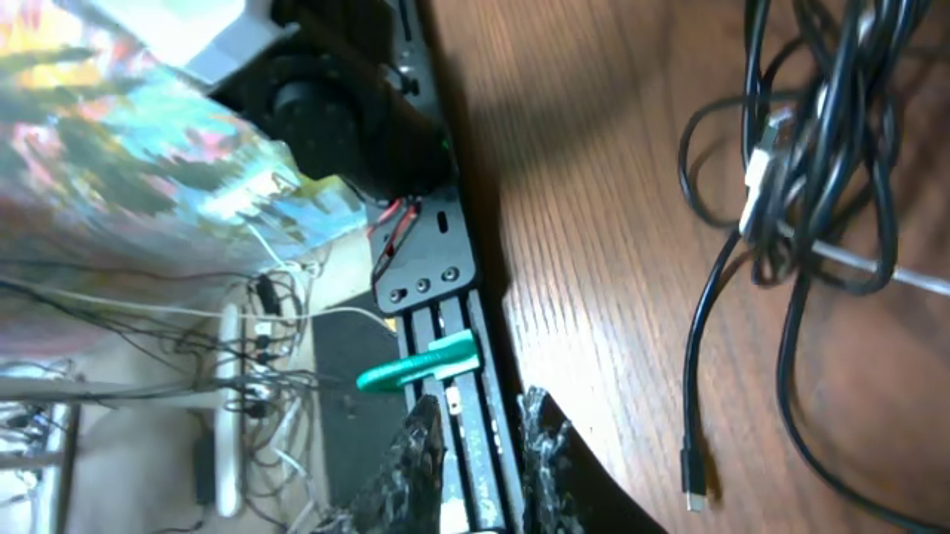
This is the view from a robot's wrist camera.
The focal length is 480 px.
**Looking through the wrist camera, on which side of the gripper would you find the small plug at (x=695, y=478): right or left?**
right

**If this photo were flipped vertically, top to bottom, would the small plug at (x=695, y=478) be on the left or right side of the black metal rail at (x=444, y=297)?**
right

